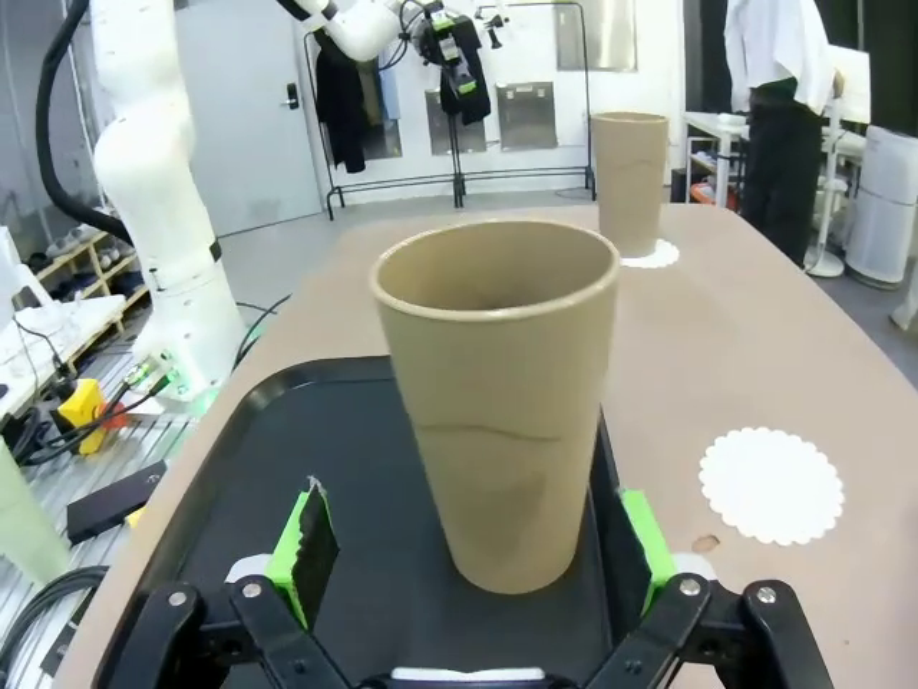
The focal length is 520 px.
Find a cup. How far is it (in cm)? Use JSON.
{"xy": [498, 415], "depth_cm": 16.1}
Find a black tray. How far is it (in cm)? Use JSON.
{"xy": [330, 431], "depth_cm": 34.9}
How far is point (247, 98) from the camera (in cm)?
333.4
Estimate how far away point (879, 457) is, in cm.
26.3
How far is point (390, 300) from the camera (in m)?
0.154
